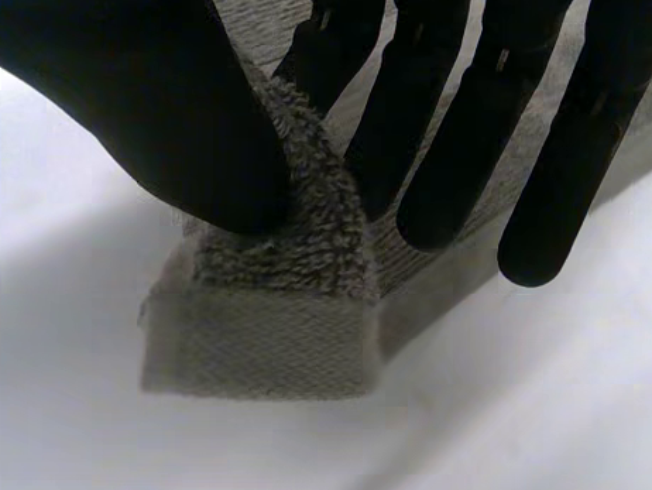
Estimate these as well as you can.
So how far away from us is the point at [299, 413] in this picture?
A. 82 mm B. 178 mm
B
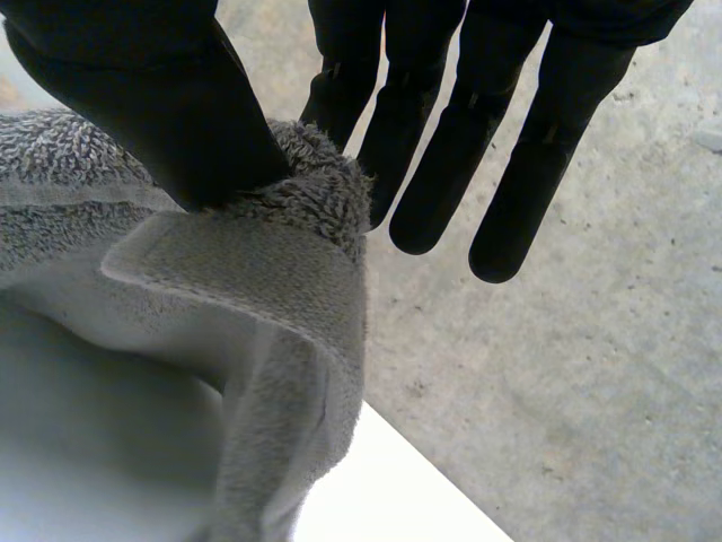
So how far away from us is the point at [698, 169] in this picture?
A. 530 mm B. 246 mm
A
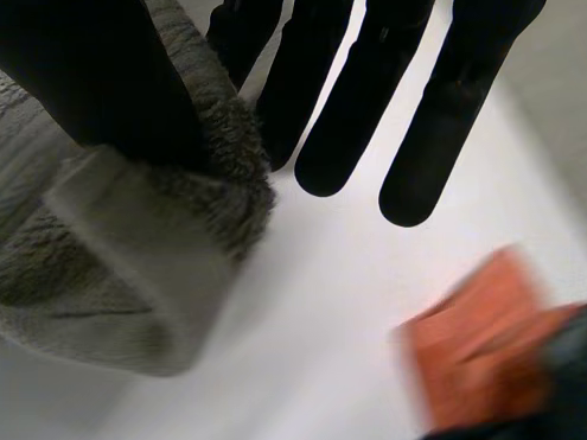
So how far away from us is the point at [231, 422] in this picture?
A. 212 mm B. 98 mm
A
